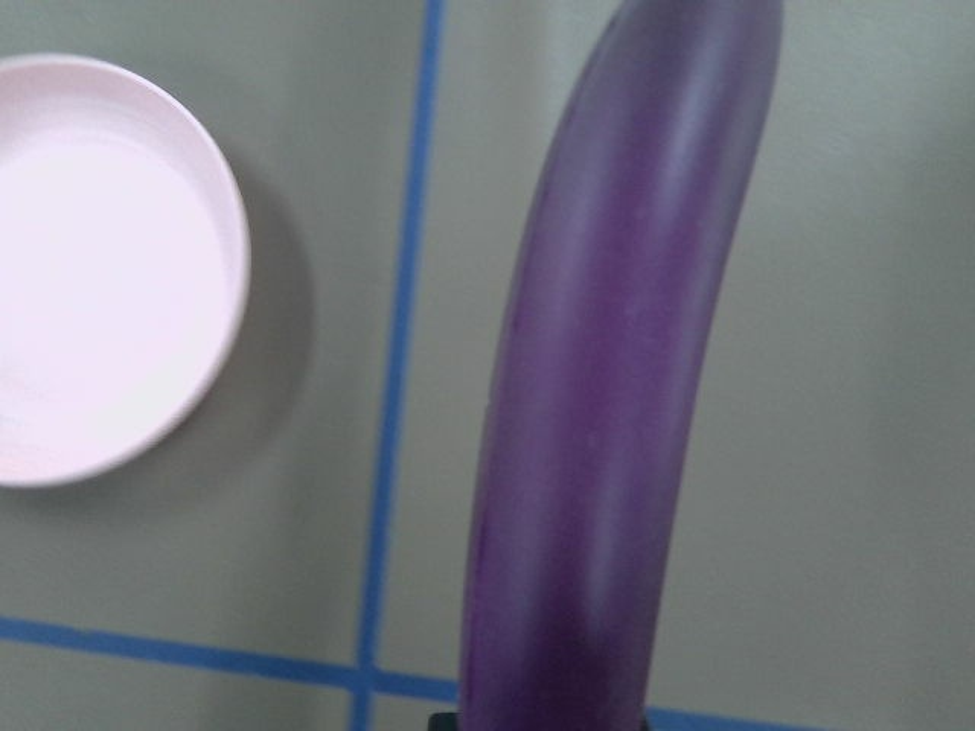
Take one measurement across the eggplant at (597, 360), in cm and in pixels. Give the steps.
Actual size ≈ 2.5 cm
Opposite edges: (501, 341), (698, 380)
Size in the image = √((698 − 501)² + (380 − 341)²) = 201 px
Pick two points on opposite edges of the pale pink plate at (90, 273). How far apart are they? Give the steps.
Actual size ≈ 18.5 cm
Opposite edges: (124, 70), (124, 462)
Size in the image = 462 − 70 = 392 px
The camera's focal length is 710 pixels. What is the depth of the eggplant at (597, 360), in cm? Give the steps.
Depth = focal length × actual size ÷ size in the image = 710 × 2.5 ÷ 201 = 8.8 cm
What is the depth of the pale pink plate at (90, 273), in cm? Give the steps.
Depth = focal length × actual size ÷ size in the image = 710 × 18.5 ÷ 392 = 33.5 cm
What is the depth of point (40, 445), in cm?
33.3
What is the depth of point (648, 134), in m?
0.084
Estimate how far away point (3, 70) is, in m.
0.341
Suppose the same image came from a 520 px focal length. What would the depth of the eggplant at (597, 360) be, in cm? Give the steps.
Depth = focal length × actual size ÷ size in the image = 520 × 2.5 ÷ 201 = 6.5 cm
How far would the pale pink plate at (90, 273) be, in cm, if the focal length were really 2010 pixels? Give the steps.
Depth = focal length × actual size ÷ size in the image = 2010 × 18.5 ÷ 392 = 94.9 cm
